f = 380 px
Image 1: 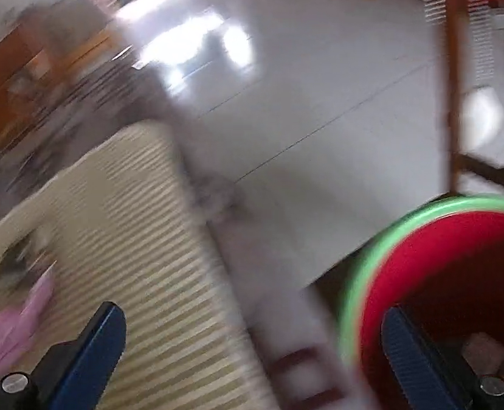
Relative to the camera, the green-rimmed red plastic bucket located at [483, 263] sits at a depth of 339 millimeters.
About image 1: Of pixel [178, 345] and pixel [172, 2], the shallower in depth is pixel [178, 345].
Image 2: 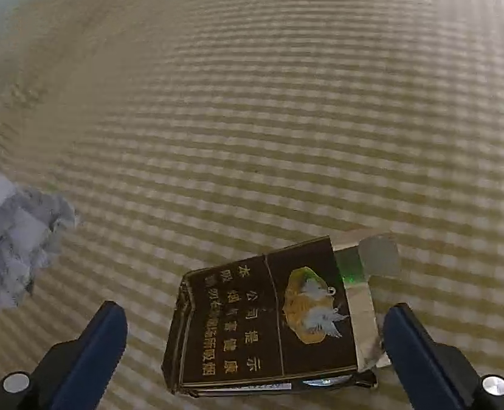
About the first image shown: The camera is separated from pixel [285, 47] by 2113 millimeters.
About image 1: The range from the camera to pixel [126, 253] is 307 millimeters.
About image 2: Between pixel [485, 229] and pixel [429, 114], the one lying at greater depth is pixel [429, 114].
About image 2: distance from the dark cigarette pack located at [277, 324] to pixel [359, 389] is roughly 41 millimeters
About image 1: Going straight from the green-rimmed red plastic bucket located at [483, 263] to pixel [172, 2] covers 4525 millimeters.
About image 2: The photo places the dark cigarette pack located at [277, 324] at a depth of 125 millimeters.
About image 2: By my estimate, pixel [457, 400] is 65 millimeters from the camera.
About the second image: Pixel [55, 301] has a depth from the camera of 188 millimeters.
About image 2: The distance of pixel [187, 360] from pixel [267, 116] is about 137 millimeters.
